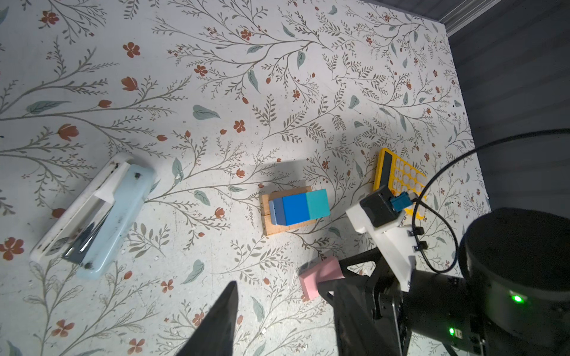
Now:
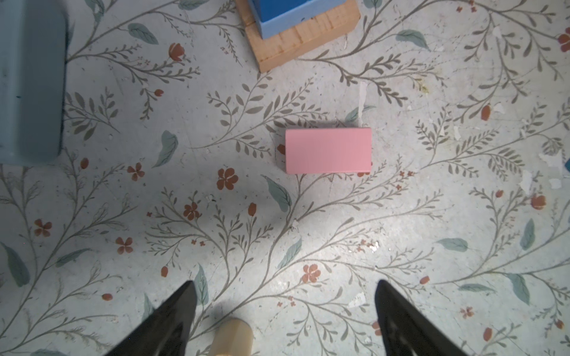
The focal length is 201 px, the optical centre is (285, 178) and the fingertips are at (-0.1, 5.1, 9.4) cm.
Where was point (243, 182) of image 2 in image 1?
[239, 300]
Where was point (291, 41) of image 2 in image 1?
[285, 227]
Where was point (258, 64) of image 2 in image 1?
[265, 232]
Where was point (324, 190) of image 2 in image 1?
[284, 309]
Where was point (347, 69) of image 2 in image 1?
[305, 240]
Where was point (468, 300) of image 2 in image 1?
out of view
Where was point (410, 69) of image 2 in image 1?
[333, 246]
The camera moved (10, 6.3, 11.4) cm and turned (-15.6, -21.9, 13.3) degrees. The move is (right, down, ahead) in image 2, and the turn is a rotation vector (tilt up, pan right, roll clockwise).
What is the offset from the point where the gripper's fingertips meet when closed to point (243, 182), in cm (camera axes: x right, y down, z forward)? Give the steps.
In image 1: (239, 300)
Lens distortion: small
Corrected for the turn = (239, 300) rotated by (15.6, 21.9, -13.3) degrees = (338, 233)
Parallax in x = 338 - 243 = 95 px
Pixels from centre = 338 - 285 = 53 px
Depth = (focal length * move right - pixels from centre * move ahead) / parallax = (201 * 10 - 53 * 11.4) / 95 = (2010 - 604.2) / 95 = 1405.8 / 95 = 14.8 cm
Right of the camera = (x - centre x) * depth / focal length = (243 - 285) * 14.8 / 201 = -3.1 cm
Down from the camera = (y - centre y) * depth / focal length = (182 - 178) * 14.8 / 201 = 0.3 cm
Offset = (right, down, depth) - fingertips = (-3.1, 0.3, 14.8) - (-0.1, 5.1, 9.4) = (-3.0, -4.8, 5.4) cm
Would closing now pinch that exact spot? no
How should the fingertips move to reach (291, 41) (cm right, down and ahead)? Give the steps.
In image 1: (285, 227)
Lens distortion: small, but non-square pixels can throw off triangulation
Estimated depth: about 13.3 cm
Right of the camera: about 0.5 cm
Down from the camera: about -8.5 cm
Offset = (right, down, depth) - fingertips = (0.5, -8.5, 13.3) - (-0.1, 5.1, 9.4) = (0.6, -13.6, 3.9) cm
Would closing now pinch that exact spot? no
